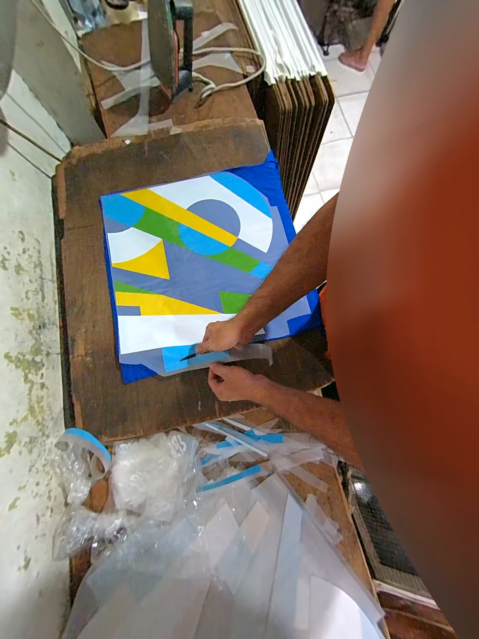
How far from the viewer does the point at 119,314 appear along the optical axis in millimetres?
510

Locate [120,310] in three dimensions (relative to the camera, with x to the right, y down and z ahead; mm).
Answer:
(-292, -22, 512)

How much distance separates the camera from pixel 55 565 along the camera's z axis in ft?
1.345

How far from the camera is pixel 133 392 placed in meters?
0.483

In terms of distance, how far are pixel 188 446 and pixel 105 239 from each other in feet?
1.864

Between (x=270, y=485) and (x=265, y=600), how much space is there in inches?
7.66

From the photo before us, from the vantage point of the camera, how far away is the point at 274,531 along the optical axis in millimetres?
441

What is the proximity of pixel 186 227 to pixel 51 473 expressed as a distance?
25.37 inches

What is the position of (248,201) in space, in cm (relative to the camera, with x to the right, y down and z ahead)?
(2.6, -32.7, 58.0)

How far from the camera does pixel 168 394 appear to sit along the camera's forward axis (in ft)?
1.581

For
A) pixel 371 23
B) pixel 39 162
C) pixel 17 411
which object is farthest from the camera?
pixel 371 23

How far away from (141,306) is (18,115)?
67.2 centimetres

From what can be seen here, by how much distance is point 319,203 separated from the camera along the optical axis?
1499 millimetres

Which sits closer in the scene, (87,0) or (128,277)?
(128,277)

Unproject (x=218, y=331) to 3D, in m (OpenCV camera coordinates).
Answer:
(-0.039, 0.023, 0.396)

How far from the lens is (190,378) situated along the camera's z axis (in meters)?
0.492

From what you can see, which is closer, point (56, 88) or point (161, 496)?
point (161, 496)

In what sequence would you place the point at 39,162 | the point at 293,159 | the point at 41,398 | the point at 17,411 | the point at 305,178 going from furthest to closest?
the point at 305,178, the point at 293,159, the point at 39,162, the point at 41,398, the point at 17,411

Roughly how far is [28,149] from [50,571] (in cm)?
101.3

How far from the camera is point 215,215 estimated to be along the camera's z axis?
0.570m

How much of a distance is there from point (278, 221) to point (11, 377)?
27.01 inches

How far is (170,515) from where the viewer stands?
44.5 centimetres

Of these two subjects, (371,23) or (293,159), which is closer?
(293,159)
